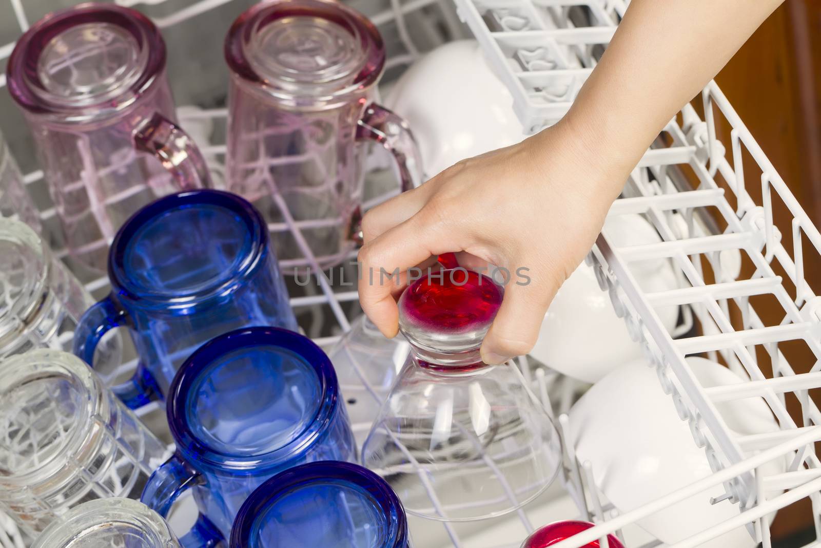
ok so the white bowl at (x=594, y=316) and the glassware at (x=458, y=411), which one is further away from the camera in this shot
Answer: Farther: the white bowl
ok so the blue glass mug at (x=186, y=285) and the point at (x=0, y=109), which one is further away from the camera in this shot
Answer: Farther: the point at (x=0, y=109)
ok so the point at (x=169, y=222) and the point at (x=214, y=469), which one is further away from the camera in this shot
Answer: Farther: the point at (x=169, y=222)
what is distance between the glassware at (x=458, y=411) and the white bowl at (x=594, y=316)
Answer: I'd say 11.6 centimeters.
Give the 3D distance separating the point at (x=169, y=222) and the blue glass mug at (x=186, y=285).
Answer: That's roughly 3.2 centimeters.
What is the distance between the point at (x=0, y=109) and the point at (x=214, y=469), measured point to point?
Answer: About 32.8 centimeters.
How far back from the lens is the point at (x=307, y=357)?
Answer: That's 57.4 centimeters.
